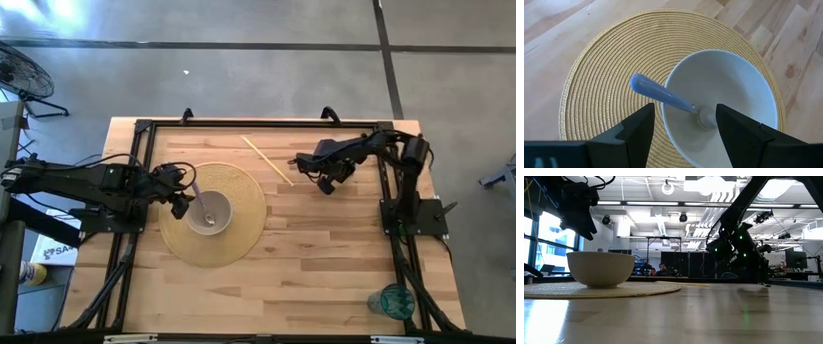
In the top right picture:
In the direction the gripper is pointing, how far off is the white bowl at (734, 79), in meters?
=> About 0.148 m along the axis.
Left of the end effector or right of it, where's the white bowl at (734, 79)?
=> It's right for the white bowl at (734, 79).
